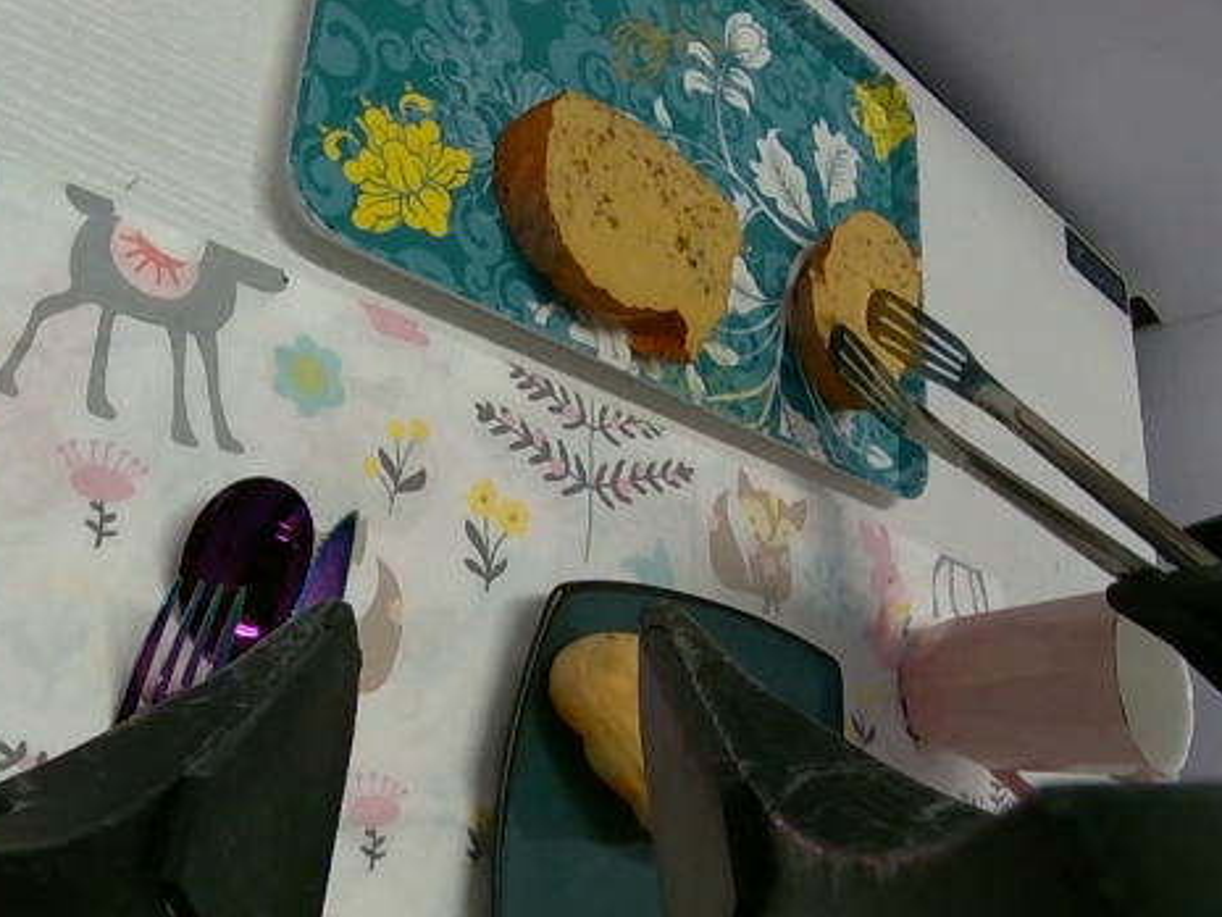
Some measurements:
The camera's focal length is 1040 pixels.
The physical width of the pink mug at (1057, 684) comes out to 8 centimetres.
Checking the pink mug at (1057, 684) against the dark teal plate at (579, 913), the one with less depth is the dark teal plate.
